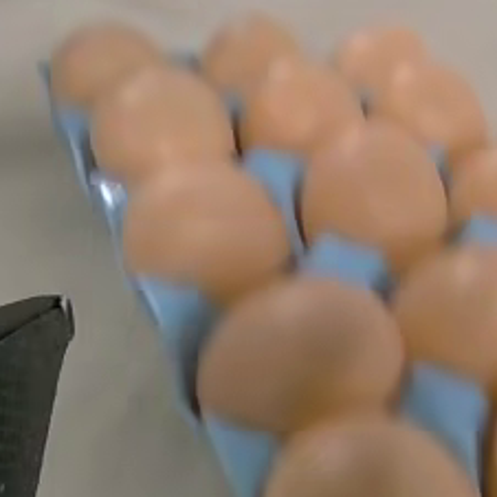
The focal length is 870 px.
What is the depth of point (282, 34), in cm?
31.6
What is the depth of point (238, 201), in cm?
22.1
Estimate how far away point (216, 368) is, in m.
0.19
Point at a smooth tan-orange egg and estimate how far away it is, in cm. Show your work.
Pixel: (306, 348)
Opposite edges: (196, 385), (393, 324)
Size in pixels = √((393 - 196)² + (385 - 324)²) = 206 px
Real size ≈ 4.5 cm
Distance = focal length · real size / size in pixels = 870 · 4.5 / 206 = 19.0 cm
